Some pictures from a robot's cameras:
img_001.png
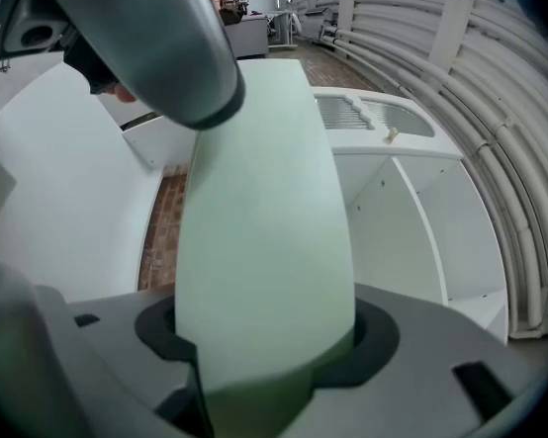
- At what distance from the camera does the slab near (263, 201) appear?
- Close to 0.056 m.
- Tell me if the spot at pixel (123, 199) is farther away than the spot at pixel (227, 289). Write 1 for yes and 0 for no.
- 1
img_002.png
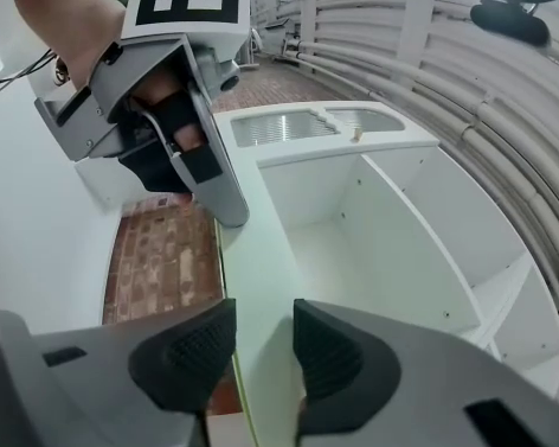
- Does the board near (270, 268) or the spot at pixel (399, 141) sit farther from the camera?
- It would be the spot at pixel (399, 141).
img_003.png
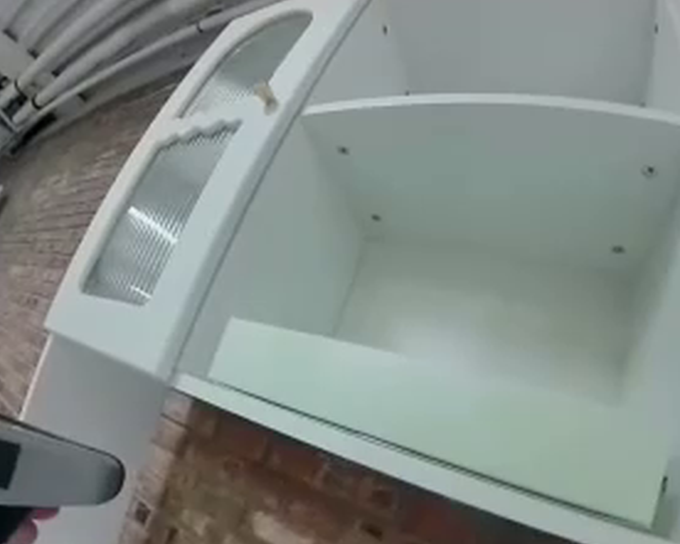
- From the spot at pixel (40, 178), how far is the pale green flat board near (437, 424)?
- Looks like 2.589 m.
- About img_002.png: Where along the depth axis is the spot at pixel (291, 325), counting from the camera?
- Estimated at 0.108 m.
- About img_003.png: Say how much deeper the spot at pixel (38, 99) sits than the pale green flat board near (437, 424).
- It's 1.774 m deeper.
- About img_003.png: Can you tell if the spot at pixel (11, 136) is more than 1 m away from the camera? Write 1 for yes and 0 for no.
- 1
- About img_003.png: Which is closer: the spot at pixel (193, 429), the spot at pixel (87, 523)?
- The spot at pixel (87, 523) is closer to the camera.
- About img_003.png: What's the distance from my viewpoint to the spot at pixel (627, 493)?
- About 0.143 m from the camera.
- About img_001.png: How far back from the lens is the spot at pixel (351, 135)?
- Around 0.254 m.
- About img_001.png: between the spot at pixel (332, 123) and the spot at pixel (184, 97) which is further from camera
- The spot at pixel (332, 123) lies farther out.
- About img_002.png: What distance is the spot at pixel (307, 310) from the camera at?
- That's 0.092 m.
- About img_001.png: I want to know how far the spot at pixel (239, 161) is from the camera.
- I'd say 0.060 m.
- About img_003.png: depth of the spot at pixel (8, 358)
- The camera is 1.129 m from the spot at pixel (8, 358).
